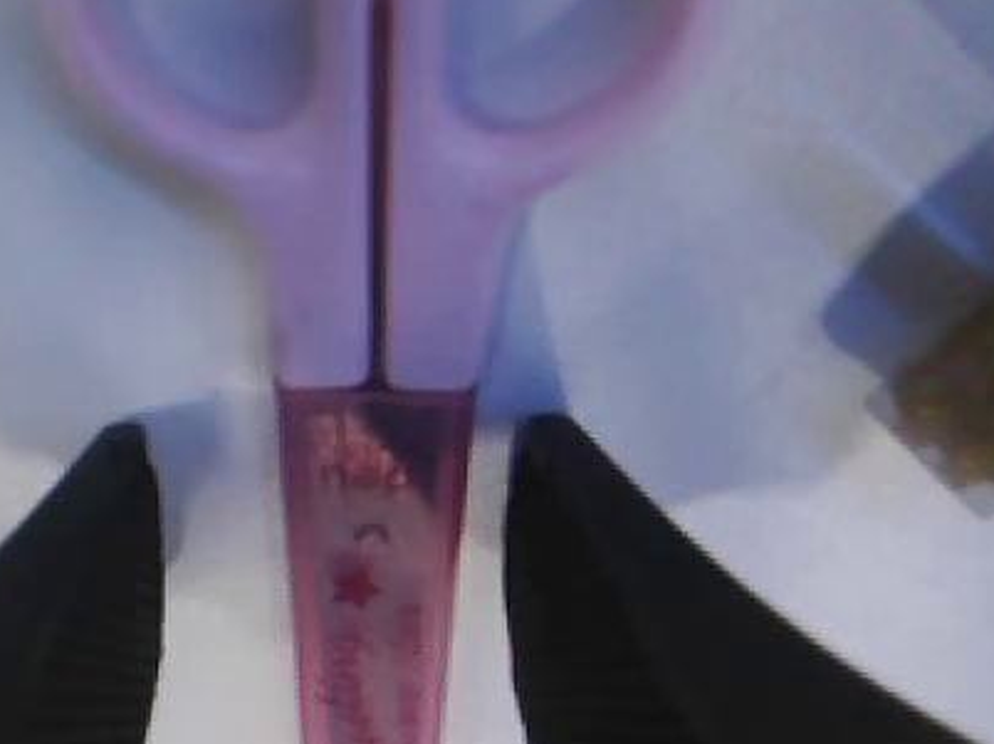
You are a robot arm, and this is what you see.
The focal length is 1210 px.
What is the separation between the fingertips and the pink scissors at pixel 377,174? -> 3.3 centimetres
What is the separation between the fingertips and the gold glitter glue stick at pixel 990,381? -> 6.0 centimetres
